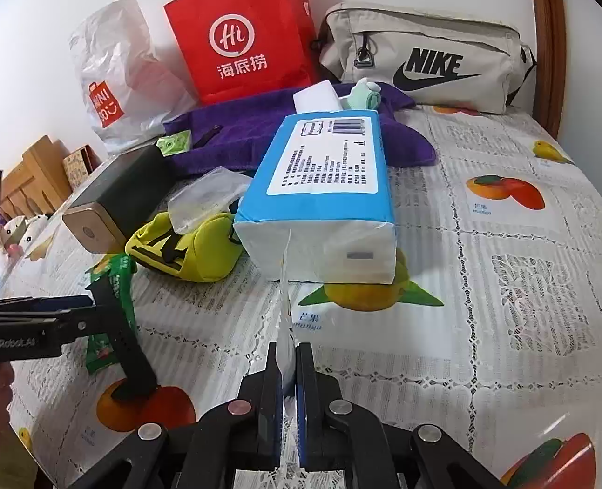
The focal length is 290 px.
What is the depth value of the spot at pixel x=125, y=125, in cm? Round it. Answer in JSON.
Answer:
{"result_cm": 46}
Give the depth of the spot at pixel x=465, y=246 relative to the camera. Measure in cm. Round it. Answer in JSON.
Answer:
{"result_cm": 18}
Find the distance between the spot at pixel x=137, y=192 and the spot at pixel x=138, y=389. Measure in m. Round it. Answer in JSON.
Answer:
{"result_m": 0.21}
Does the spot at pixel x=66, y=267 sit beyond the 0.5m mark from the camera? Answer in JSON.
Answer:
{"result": false}
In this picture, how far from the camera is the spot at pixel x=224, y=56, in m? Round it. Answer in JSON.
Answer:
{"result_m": 0.42}
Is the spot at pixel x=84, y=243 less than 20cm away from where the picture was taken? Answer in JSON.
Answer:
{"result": false}
